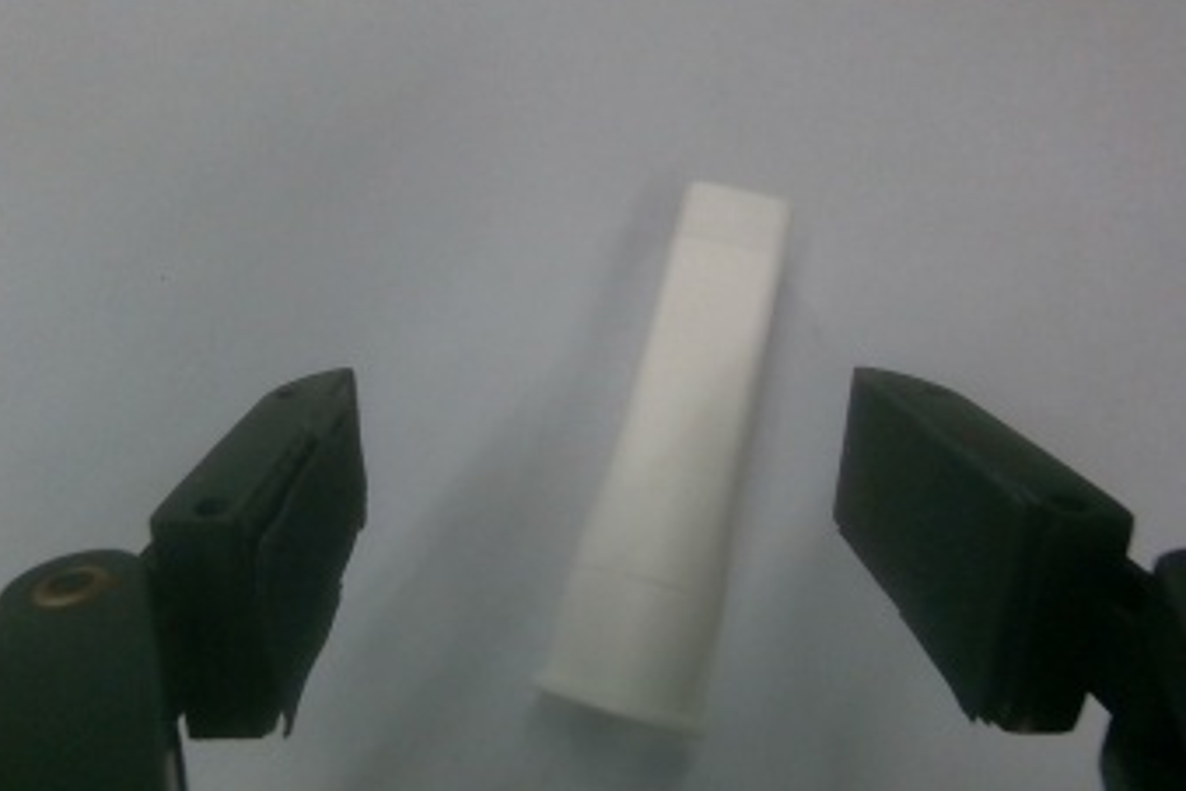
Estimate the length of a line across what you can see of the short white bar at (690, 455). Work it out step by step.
Physical size ≈ 8.8 cm
Edges: (612, 715), (768, 196)
Apparent size = √((768 − 612)² + (715 − 196)²) = 542 px
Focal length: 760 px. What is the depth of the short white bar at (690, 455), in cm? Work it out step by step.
Distance = focal length × physical size ÷ apparent size = 760 × 8.8 ÷ 542 = 12.3 cm
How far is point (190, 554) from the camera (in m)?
0.065
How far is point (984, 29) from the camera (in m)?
0.168
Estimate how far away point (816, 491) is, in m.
0.137
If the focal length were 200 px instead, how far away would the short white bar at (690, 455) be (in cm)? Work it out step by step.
Distance = focal length × physical size ÷ apparent size = 200 × 8.8 ÷ 542 = 3.2 cm
